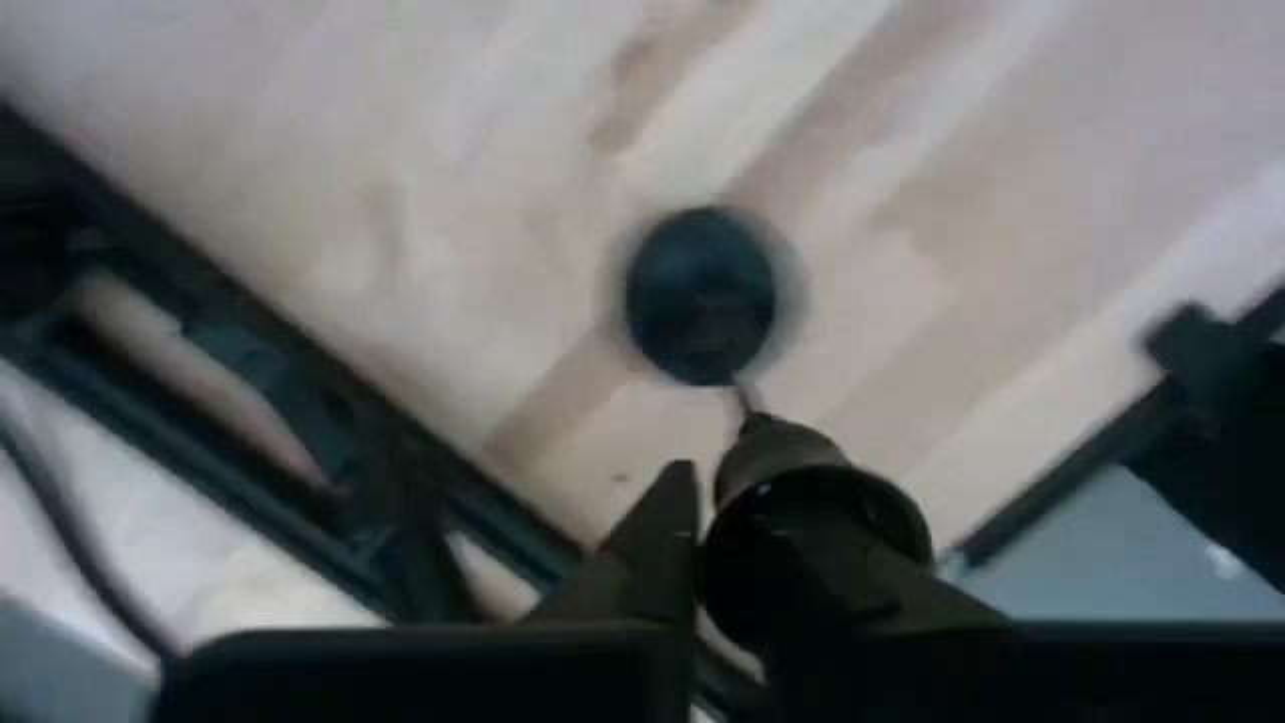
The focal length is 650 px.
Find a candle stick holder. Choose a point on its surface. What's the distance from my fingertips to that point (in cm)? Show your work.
Where the fingertips would meet: at (707, 482), depth: about 11.0 cm
Candle stick holder: at (701, 302), depth: about 24.6 cm
Ahead = object depth - fingertip depth = 24.6 - 11.0 = 13.6 cm
Right of the fingertips: about 1.0 cm
Down from the fingertips: about -4.4 cm
Total distance = sqrt(ahead^2 + right^2 + down^2) = sqrt(13.6^2 + 1.0^2 + (-4.4)^2) = 14.3 cm
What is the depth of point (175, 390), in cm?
27.1
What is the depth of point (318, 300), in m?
0.255
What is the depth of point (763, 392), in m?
0.269
